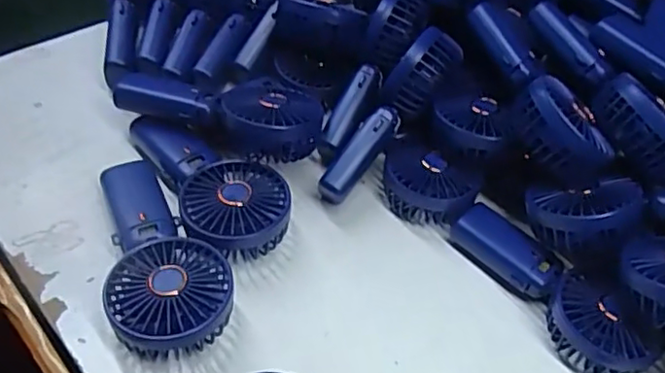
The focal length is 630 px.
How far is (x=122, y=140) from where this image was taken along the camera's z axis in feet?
1.949

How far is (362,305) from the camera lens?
0.509 metres

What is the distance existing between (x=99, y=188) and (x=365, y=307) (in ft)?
0.840

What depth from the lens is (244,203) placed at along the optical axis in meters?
0.503

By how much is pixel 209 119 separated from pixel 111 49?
0.149 metres

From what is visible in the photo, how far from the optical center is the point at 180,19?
656 millimetres

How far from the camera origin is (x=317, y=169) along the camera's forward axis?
596 mm

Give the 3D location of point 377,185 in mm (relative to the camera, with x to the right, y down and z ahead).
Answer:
(43, -2, 592)

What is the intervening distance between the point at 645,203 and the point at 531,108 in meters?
0.121

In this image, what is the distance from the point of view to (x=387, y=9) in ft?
1.907

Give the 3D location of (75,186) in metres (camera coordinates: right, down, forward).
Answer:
(-0.225, -0.001, 0.558)

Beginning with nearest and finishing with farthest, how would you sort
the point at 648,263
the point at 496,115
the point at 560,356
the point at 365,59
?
1. the point at 648,263
2. the point at 560,356
3. the point at 496,115
4. the point at 365,59

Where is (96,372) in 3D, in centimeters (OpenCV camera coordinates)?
(-16.5, 13.0, 44.8)

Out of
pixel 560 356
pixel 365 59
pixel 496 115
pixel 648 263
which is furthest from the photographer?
pixel 365 59

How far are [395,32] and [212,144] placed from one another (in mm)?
200

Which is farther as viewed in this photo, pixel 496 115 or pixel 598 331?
pixel 496 115

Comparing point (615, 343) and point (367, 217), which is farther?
point (367, 217)

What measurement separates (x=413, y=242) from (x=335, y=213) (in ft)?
0.245

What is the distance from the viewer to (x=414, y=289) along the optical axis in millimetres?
521

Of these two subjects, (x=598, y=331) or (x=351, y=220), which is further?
(x=351, y=220)

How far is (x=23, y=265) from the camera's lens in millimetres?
499

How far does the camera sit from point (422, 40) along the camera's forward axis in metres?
0.552

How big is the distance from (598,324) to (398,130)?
0.789 ft
